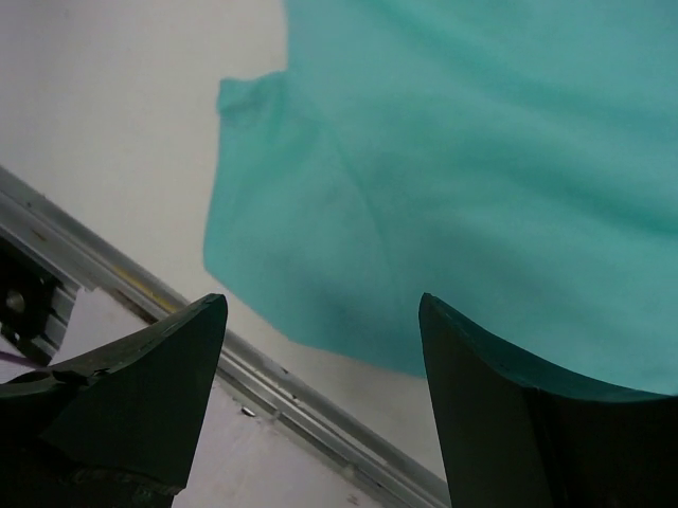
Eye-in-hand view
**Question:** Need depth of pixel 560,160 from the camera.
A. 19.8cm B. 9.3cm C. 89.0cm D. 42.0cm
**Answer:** A.

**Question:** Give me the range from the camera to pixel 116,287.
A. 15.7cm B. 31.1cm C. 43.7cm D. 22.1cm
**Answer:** B.

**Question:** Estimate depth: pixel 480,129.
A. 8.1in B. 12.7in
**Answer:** A.

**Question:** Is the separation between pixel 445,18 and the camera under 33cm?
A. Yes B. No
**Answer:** A.

